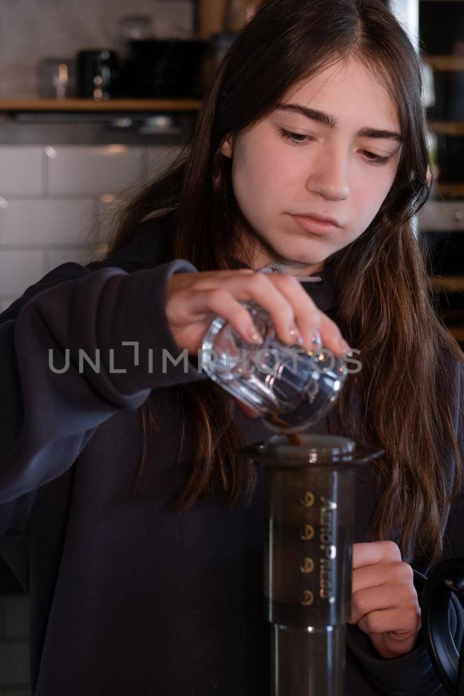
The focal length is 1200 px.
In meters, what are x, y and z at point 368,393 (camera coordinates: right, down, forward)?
(0.15, 0.05, 1.30)

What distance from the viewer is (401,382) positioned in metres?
1.30

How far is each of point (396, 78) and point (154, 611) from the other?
0.59m

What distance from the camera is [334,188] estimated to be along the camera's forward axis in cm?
115

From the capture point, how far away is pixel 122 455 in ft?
4.01

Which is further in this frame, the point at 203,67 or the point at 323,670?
the point at 203,67

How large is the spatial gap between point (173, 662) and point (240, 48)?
640mm

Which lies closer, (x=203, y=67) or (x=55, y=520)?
(x=55, y=520)

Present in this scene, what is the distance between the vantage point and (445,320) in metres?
2.60

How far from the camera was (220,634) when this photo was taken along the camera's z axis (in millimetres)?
1189

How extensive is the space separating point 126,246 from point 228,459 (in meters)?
0.28

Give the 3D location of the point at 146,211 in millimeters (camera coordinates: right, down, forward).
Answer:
(-97, -155, 1368)

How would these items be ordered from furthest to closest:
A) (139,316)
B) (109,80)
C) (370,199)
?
(109,80) > (370,199) > (139,316)

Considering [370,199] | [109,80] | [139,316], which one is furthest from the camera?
[109,80]

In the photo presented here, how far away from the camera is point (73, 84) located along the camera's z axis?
2.70 meters

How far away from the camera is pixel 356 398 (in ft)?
4.29

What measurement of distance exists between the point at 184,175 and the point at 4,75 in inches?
59.4

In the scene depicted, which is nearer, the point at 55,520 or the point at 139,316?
the point at 139,316

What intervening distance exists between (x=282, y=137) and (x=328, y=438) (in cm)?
42

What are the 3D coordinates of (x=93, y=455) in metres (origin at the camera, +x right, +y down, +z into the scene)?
(-0.14, 0.11, 1.22)

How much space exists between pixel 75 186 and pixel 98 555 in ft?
5.45

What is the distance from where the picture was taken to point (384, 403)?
129cm

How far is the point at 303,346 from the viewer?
84 cm
